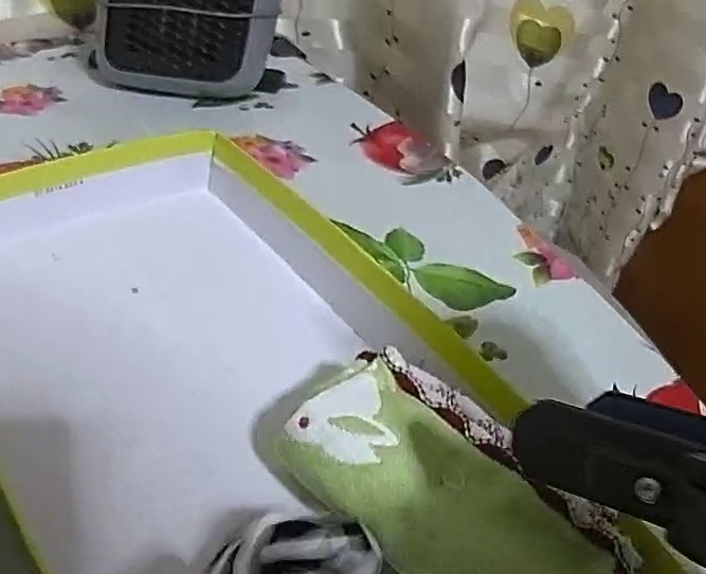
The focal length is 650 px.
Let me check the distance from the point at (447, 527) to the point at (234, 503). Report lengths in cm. 6.8 centimeters
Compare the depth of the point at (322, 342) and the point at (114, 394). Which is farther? The point at (322, 342)
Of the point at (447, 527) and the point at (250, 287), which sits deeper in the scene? The point at (250, 287)
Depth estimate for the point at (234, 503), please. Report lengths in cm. 19.1 centimeters
